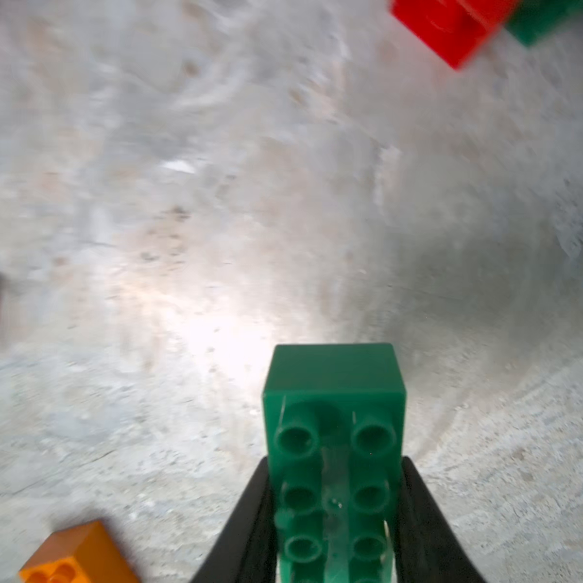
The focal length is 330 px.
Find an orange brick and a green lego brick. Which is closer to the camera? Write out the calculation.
Orange brick: at (77, 557), depth ≈ 15.9 cm
Green lego brick: at (333, 389), depth ≈ 7.1 cm
Compare the depths: 7.1 < 15.9
Closer to the camera: green lego brick
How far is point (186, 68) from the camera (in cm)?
12.0
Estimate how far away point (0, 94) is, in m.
0.12
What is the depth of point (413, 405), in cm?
15.1
